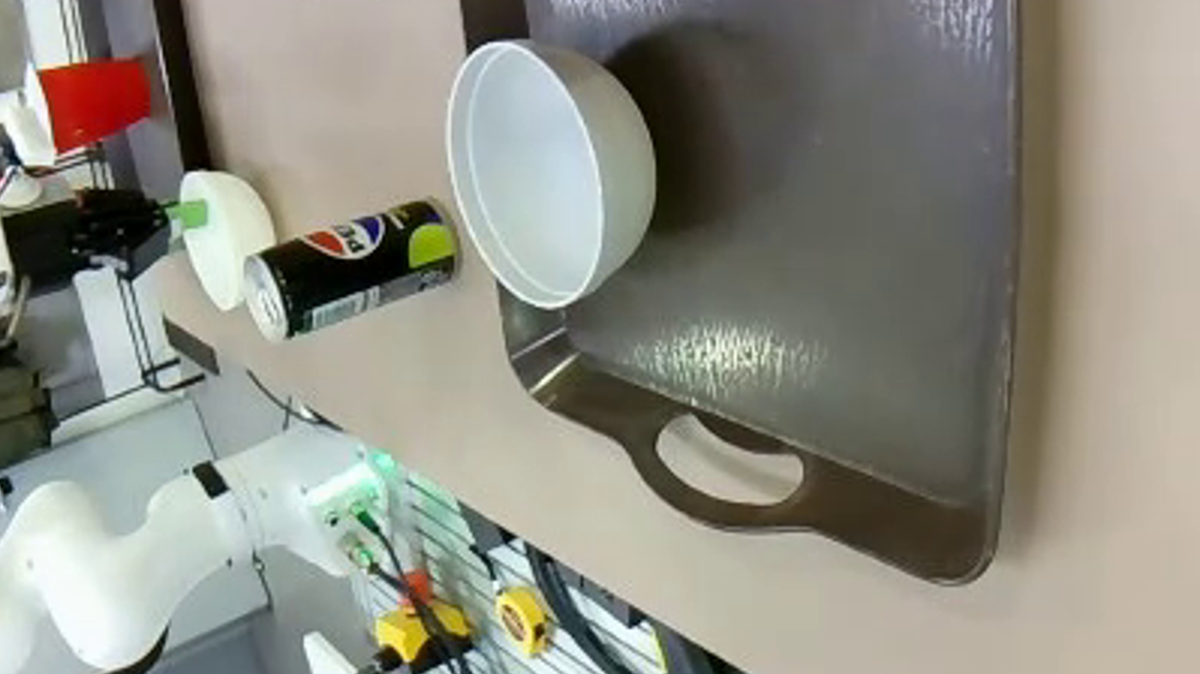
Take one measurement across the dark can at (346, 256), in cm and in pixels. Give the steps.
Actual span ≈ 4.9 cm
Edge pixels: (337, 227), (364, 310)
Apparent span = √((364 - 337)² + (310 - 227)²) = 87 px
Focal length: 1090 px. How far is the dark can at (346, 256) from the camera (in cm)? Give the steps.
Distance = focal length × actual span / apparent span = 1090 × 4.9 / 87 = 61.4 cm
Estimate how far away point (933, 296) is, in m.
0.36
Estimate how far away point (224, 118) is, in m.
0.84
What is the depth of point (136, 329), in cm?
426.0
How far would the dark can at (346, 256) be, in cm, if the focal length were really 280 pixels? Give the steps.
Distance = focal length × actual span / apparent span = 280 × 4.9 / 87 = 15.8 cm
